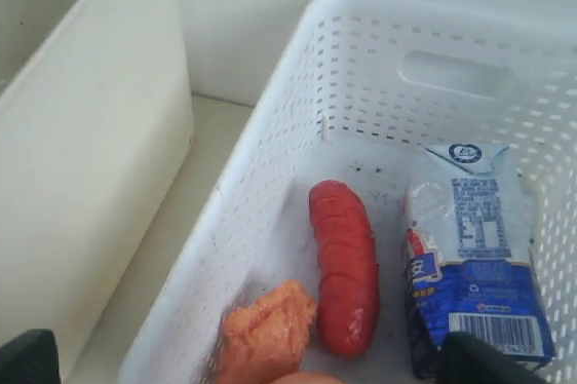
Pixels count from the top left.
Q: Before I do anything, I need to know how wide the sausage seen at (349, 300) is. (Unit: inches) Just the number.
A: 1.1
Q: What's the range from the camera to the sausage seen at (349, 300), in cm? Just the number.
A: 22.4
